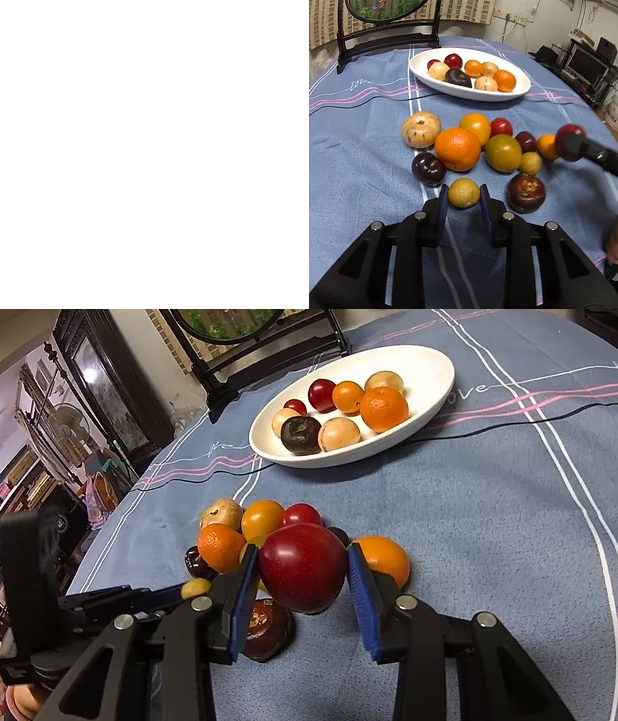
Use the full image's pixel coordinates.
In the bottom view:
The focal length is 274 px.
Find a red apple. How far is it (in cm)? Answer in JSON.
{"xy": [303, 569], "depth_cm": 10.3}
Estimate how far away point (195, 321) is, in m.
0.52
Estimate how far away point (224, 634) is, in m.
0.07
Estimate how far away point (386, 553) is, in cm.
13.5
